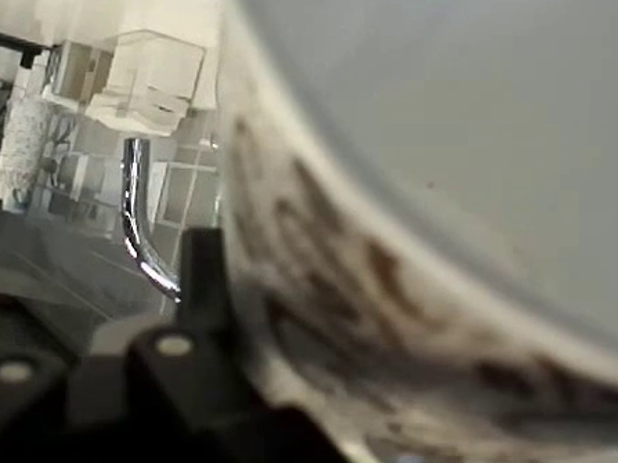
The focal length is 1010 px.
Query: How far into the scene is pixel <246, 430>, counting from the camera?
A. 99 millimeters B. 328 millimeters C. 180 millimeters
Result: A. 99 millimeters
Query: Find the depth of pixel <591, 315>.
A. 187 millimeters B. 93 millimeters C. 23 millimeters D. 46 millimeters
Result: B. 93 millimeters
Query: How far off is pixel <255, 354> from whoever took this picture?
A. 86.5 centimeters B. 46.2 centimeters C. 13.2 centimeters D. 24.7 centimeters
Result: C. 13.2 centimeters
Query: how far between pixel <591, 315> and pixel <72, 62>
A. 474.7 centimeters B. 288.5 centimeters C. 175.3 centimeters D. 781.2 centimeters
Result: C. 175.3 centimeters
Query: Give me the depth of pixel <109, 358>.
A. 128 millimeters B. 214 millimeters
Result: A. 128 millimeters
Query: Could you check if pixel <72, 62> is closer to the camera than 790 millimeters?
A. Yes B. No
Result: B. No
